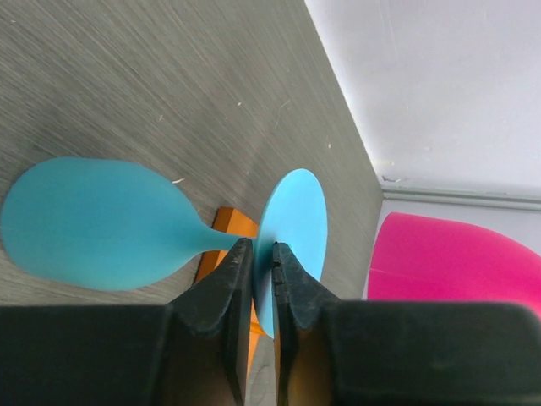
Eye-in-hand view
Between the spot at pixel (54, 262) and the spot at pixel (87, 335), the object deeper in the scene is the spot at pixel (54, 262).
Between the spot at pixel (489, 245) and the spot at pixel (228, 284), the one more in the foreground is the spot at pixel (228, 284).
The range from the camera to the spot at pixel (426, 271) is 21.1 cm.
